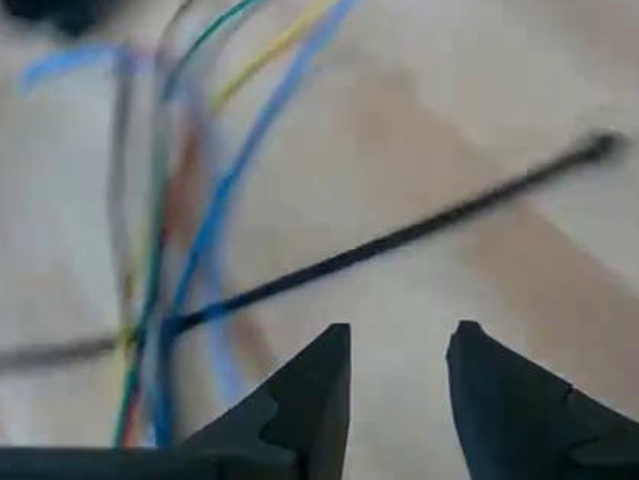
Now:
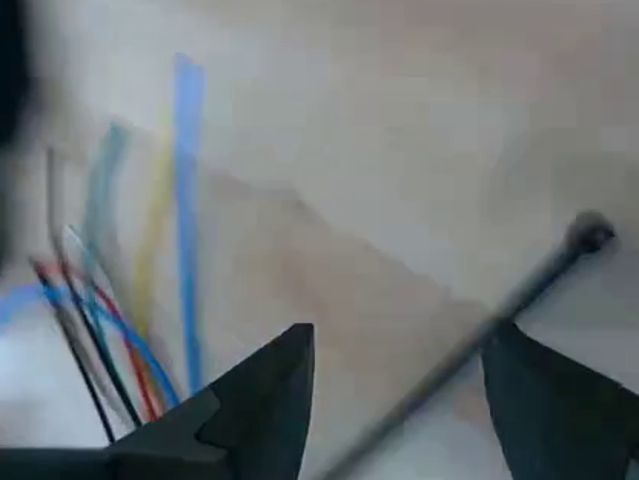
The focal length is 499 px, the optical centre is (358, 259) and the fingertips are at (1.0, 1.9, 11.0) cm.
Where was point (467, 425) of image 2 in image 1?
[456, 263]
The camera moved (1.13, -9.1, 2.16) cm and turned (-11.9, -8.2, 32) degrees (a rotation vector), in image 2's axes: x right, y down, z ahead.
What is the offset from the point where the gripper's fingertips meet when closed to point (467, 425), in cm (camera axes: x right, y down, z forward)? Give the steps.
In image 1: (456, 263)
Lens distortion: small
Without the rotation = (456, 263) rotated by (11.9, 8.2, -32) degrees = (490, 84)
Shift in y = 84 - 425 = -341 px
Pixels from centre = 84 - 259 = -175 px
Depth = (focal length * move down - pixels from centre * move ahead) / shift = (499 * (-9.1) - (-175) * 2.16) / (-341) = (-4540.9 - (-378)) / (-341) = -4162.9 / (-341) = 12.2 cm
Right of the camera = (x - centre x) * depth / focal length = (467 - 358) * 12.2 / 499 = 2.7 cm
Down from the camera = (y - centre y) * depth / focal length = (425 - 259) * 12.2 / 499 = 4.1 cm
From the fingertips = (right, down, depth) - fingertips = (2.7, 4.1, 12.2) - (1.0, 1.9, 11.0) = (1.7, 2.2, 1.2) cm
Is that point where the fingertips would close? no
